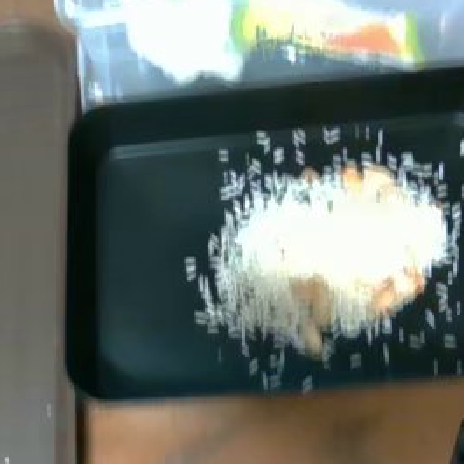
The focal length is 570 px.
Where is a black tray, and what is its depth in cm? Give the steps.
Location: (454, 116)
Endpoints: (319, 82), (349, 384)
Size in the image = sqrt((349 - 319)^2 + (384 - 82)^2) = 303 px
Real size ≈ 18.0 cm
Distance from the camera = focal length * real size / size in the image = 570 * 18.0 / 303 = 33.9 cm
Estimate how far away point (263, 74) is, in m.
0.355
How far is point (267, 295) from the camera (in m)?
0.327
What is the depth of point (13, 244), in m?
0.359
